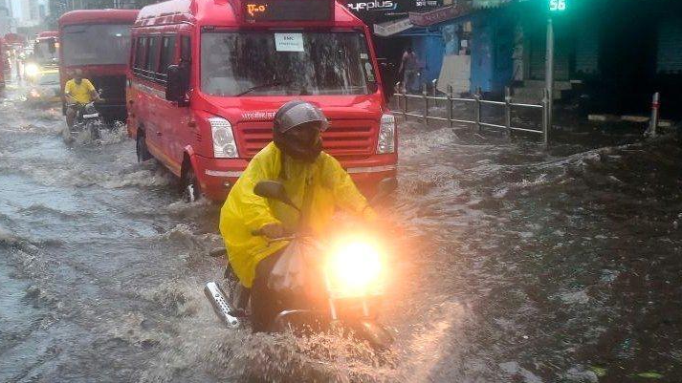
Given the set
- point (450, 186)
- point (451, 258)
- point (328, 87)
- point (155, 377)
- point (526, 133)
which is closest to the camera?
point (155, 377)

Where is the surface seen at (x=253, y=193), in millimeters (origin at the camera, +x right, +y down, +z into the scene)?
(-487, 12, 4796)

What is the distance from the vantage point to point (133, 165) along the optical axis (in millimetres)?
15917

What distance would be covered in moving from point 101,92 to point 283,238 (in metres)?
19.3

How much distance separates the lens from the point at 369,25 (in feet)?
117

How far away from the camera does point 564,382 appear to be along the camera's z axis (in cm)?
512

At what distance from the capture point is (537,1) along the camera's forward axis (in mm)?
22538

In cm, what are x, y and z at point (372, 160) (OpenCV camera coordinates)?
(37, -36, 996)

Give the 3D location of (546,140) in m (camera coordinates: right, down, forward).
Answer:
(3.74, -0.92, 15.33)

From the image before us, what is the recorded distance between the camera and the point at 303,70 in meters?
10.2

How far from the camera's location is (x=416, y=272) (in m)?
7.95

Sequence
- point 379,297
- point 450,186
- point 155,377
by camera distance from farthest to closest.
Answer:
1. point 450,186
2. point 155,377
3. point 379,297

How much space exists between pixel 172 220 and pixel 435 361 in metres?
6.01

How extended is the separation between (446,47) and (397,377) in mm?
29598

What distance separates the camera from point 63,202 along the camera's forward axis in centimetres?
1253

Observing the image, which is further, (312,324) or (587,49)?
(587,49)

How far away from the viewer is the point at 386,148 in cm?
1005

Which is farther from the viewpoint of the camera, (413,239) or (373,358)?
(413,239)

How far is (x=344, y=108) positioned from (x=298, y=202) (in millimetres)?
4751

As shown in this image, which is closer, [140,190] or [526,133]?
[140,190]

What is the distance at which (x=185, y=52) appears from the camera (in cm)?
1044

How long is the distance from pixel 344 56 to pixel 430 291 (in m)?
4.08

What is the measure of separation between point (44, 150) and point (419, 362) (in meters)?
16.0
